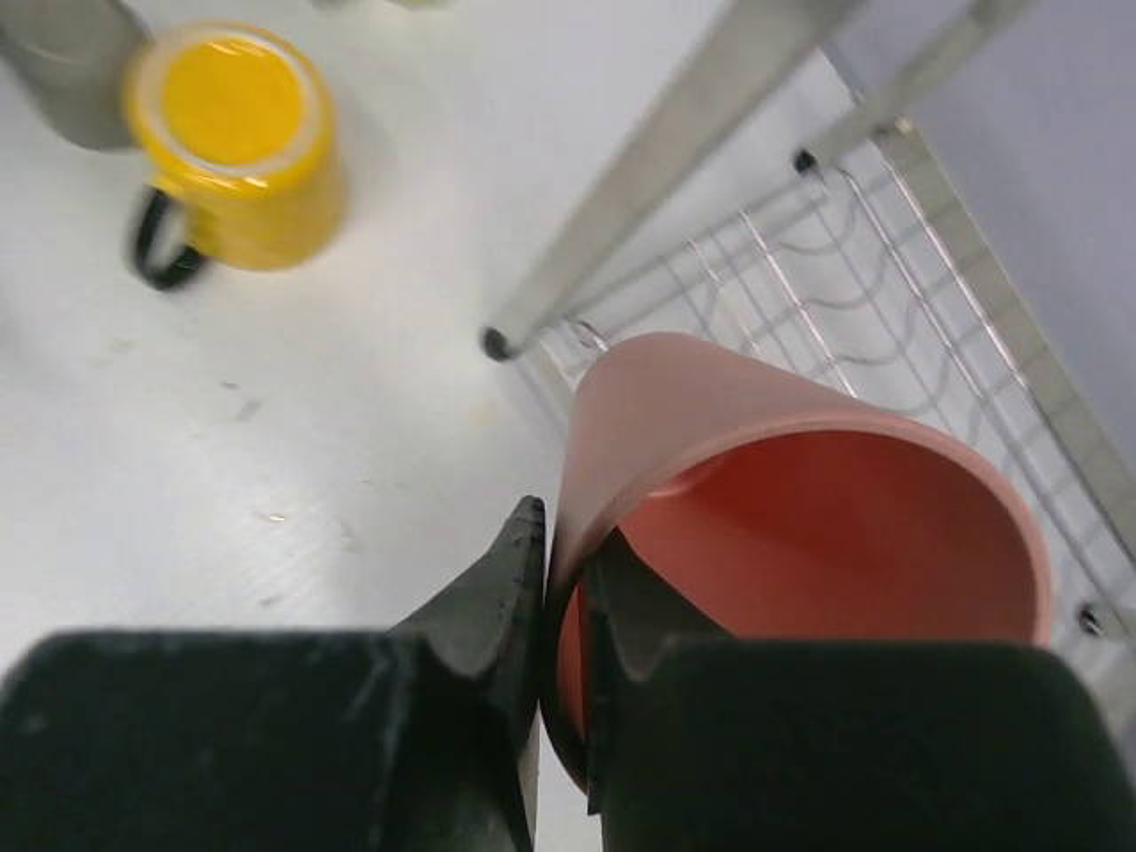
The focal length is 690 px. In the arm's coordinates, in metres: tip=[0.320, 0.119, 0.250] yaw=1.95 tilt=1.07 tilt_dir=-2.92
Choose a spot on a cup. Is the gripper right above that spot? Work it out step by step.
Cup: pixel (806, 513)
Spot straight below the gripper: (564, 512)
Error right in the picture ≈ 0.067 m
Error up in the picture ≈ 0.000 m
Picture right, in the arm's axes = (cos(yaw), sin(yaw)) = (cos(1.95), sin(1.95)) = (-0.370, 0.929)
Picture up, in the arm's axes = (-sin(yaw), cos(yaw)) = (-0.929, -0.370)
Move = error right × picture right + error up × picture up = 0.067 × (-0.370, 0.929) + 0.000 × (-0.929, -0.370) = (-0.025, 0.062) m
Target = tip + move = (0.320, 0.119) + (-0.025, 0.062) = (0.295, 0.181) m
Distance to move = √((-0.025)² + 0.062²) = 0.067 m
Lined up (within 0.02 m)? 0.067 ≥ 0.02, so no
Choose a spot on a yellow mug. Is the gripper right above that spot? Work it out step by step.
Yellow mug: pixel (231, 110)
Spot straight below the gripper: (564, 512)
Error right in the picture ≈ -0.107 m
Error up in the picture ≈ 0.178 m
Picture right, in the arm's axes = (cos(yaw), sin(yaw)) = (cos(1.95), sin(1.95)) = (-0.370, 0.929)
Picture up, in the arm's axes = (-sin(yaw), cos(yaw)) = (-0.929, -0.370)
Move = error right × picture right + error up × picture up = -0.107 × (-0.370, 0.929) + 0.178 × (-0.929, -0.370) = (-0.126, -0.165) m
Target = tip + move = (0.320, 0.119) + (-0.126, -0.165) = (0.194, -0.046) m
Distance to move = √((-0.126)² + (-0.165)²) = 0.208 m
Lined up (within 0.02 m)? 0.208 ≥ 0.02, so no
